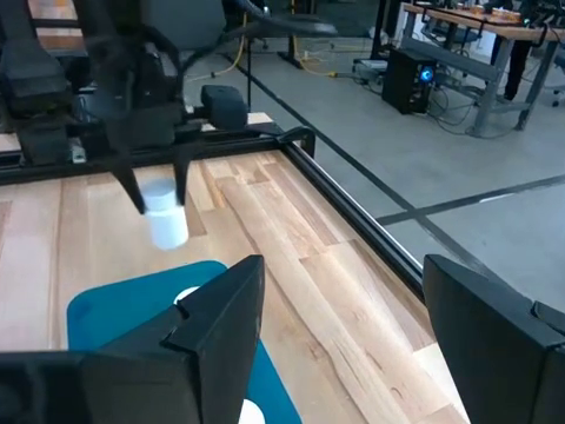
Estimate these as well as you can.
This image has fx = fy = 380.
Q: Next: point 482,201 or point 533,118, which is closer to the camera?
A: point 482,201
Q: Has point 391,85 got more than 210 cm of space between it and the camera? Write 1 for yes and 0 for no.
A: 1
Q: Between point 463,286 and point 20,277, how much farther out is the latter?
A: approximately 34.4 cm
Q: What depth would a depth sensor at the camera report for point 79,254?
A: approximately 45.7 cm
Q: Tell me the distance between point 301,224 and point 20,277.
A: approximately 32.2 cm
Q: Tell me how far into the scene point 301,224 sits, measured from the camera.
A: approximately 52.5 cm
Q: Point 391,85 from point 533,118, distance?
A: approximately 152.7 cm
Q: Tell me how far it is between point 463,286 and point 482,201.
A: approximately 250.1 cm
